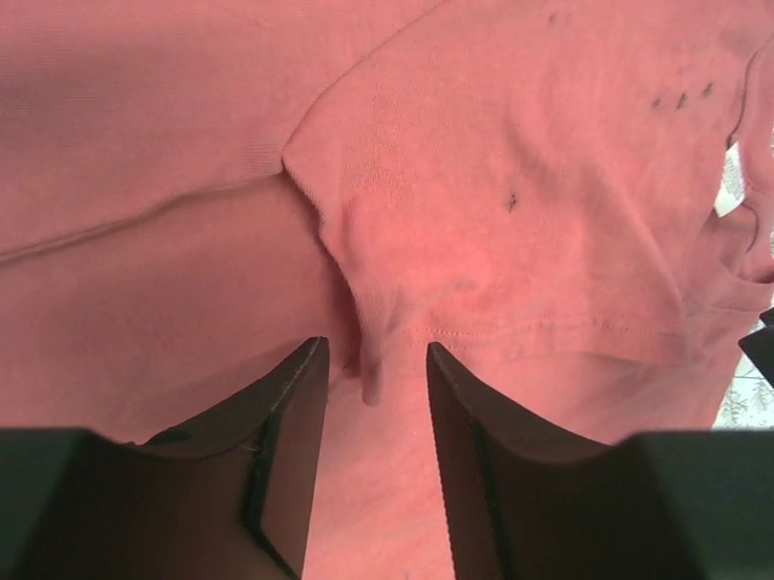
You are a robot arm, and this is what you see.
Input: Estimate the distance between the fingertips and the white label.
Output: 20.1 cm
